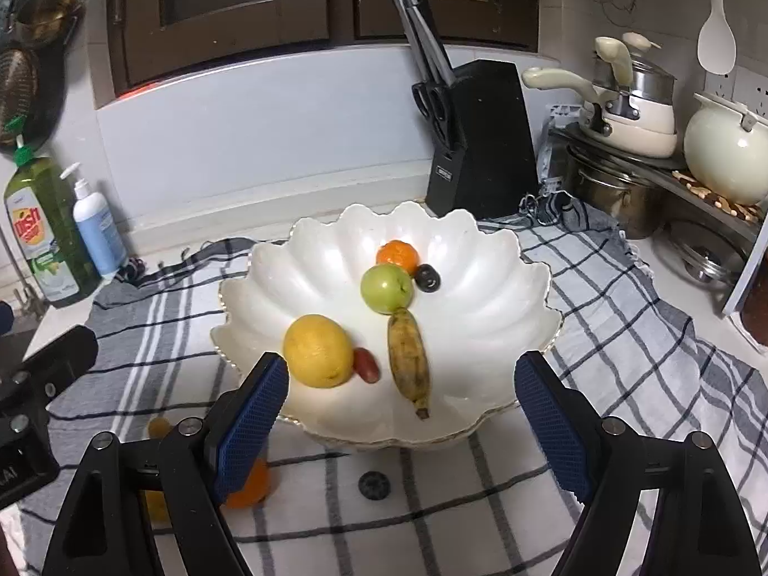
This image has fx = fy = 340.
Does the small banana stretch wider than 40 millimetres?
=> No.
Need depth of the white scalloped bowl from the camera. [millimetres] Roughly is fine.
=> 322 millimetres, roughly.
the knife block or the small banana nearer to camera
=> The small banana is nearer.
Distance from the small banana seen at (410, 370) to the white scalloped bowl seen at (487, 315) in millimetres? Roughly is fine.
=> Best guess: 110 millimetres.
